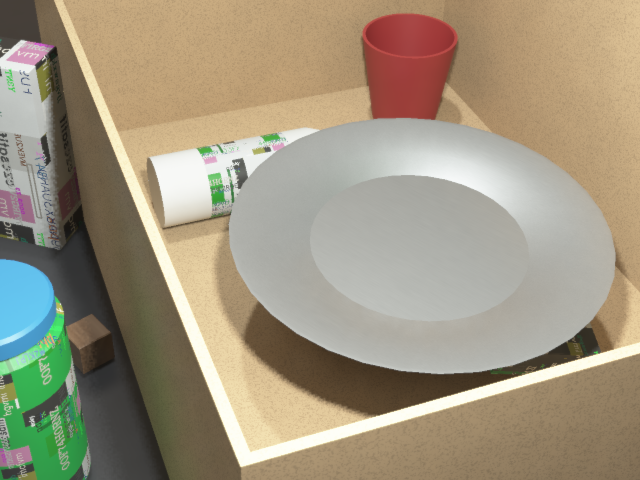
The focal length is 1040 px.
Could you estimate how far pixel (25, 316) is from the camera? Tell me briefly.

Approximately 22.6 inches.

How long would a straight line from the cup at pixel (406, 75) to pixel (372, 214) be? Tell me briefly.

About 9.7 inches, straight-line.

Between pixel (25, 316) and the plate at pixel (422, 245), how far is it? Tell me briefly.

I'd say 11.0 inches.

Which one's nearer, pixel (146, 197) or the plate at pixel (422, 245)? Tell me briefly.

The plate at pixel (422, 245) is closer.

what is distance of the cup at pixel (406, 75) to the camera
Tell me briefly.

The camera is 37.4 inches from the cup at pixel (406, 75).

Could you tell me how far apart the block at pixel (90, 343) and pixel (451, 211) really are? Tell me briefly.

I get 10.8 inches.

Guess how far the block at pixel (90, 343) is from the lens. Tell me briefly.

29.1 inches, roughly.

